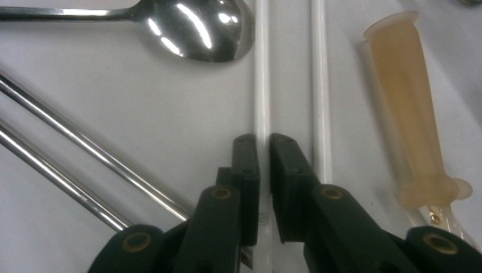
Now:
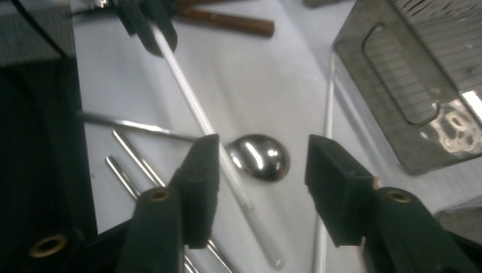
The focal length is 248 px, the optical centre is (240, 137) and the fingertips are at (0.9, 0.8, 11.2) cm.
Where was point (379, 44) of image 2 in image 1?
out of view
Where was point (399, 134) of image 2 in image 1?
out of view
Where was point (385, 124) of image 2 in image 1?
out of view
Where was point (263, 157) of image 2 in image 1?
[210, 27]
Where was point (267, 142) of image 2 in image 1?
[217, 2]
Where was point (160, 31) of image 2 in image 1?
out of view
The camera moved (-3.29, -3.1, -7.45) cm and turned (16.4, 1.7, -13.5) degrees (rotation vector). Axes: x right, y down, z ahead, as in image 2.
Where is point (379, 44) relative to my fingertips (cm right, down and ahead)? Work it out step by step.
Match in image 1: out of view, so can't triangulate
Depth by eye ≈ 19.5 cm
Right of the camera ≈ 11.1 cm
Down from the camera ≈ -7.4 cm
From the fingertips = (right, down, depth) − fingertips = (11.1, -7.4, 19.5) − (0.9, 0.8, 11.2) = (10.2, -8.2, 8.3) cm
Between the fingers? no
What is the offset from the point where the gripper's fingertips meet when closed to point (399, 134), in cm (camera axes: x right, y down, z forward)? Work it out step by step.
Match in image 1: out of view, so can't triangulate
Depth by eye ≈ 20.0 cm
Right of the camera ≈ 13.0 cm
Down from the camera ≈ -0.2 cm
From the fingertips = (right, down, depth) − fingertips = (13.0, -0.2, 20.0) − (0.9, 0.8, 11.2) = (12.1, -1.0, 8.8) cm
Between the fingers? no
